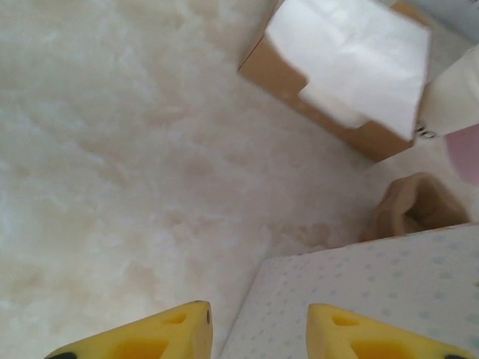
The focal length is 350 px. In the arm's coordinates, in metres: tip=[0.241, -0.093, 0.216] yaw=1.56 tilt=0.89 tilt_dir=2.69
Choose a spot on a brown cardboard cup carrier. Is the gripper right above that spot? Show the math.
Brown cardboard cup carrier: pixel (433, 205)
Going straight down, the gripper lands at: (135, 311)
Error right in the image: about 0.285 m
Error up in the image: about 0.109 m
Image right, in the arm's axes = (cos(yaw), sin(yaw)) = (cos(1.56), sin(1.56)) = (0.011, 1.000)
Image up, in the arm's axes = (-sin(yaw), cos(yaw)) = (-1.000, 0.011)
Move = error right * image right + error up * image up = 0.285 * (0.011, 1.000) + 0.109 * (-1.000, 0.011) = (-0.106, 0.286) m
Target = tip + move = (0.241, -0.093) + (-0.106, 0.286) = (0.135, 0.193) m
Length of the move = sqrt((-0.106)^2 + 0.286^2) = 0.305 m
Lined up (within 0.02 m)? 0.305 >= 0.02, so no
